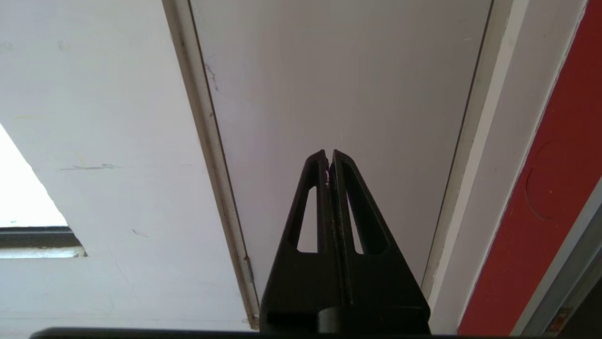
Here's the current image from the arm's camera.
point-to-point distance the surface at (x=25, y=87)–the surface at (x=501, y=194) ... 100.3 cm.
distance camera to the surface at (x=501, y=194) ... 67.3 cm.
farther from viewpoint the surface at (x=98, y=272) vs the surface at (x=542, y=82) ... The surface at (x=98, y=272).
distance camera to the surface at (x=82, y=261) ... 89.7 cm.
